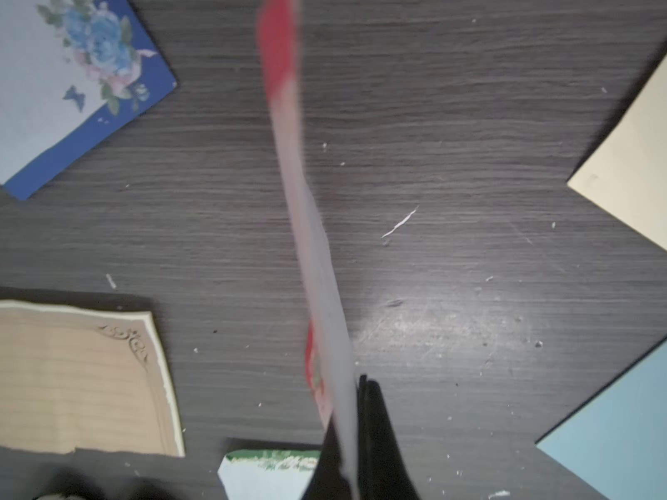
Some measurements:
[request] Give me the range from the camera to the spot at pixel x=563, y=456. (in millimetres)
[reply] 183
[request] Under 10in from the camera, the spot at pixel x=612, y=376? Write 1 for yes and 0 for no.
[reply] 1
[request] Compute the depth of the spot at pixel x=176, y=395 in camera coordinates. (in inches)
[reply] 8.1
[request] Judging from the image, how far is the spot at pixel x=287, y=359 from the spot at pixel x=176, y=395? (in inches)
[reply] 3.4
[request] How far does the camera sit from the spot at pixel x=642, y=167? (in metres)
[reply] 0.120
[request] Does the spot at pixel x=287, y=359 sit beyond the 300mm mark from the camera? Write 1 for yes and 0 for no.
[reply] 0
